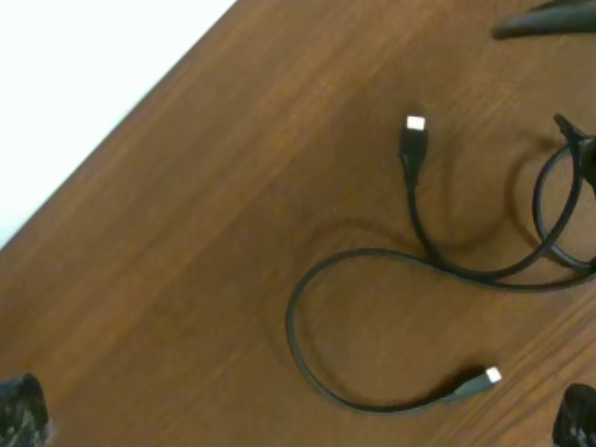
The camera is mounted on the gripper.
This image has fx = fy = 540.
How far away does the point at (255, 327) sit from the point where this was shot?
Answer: 438 millimetres.
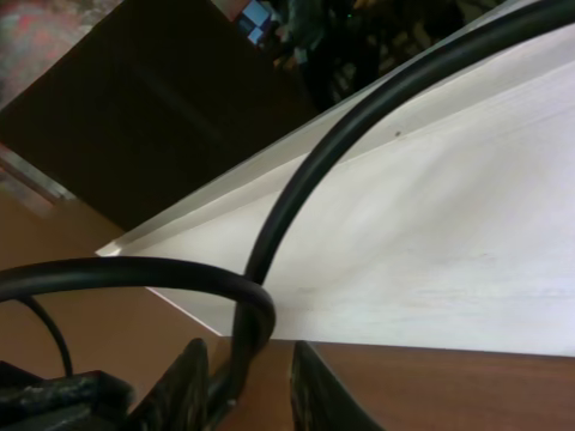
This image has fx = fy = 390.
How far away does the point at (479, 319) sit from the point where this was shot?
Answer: 485 millimetres.
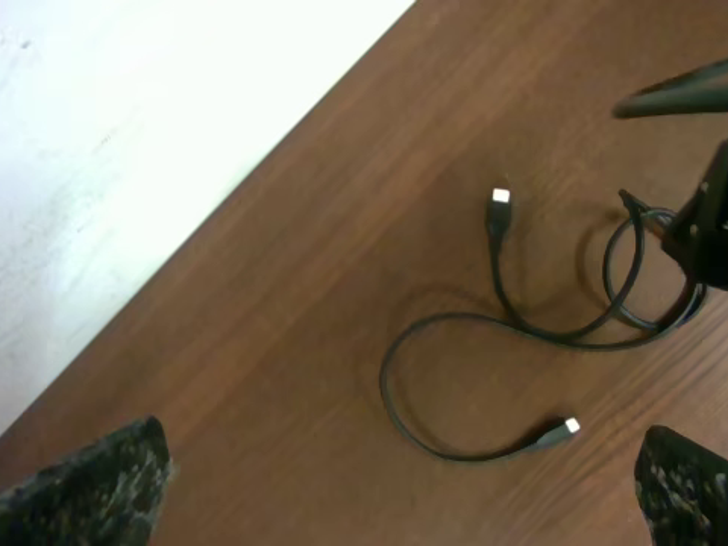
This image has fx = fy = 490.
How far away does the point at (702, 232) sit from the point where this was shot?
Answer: 202 millimetres.
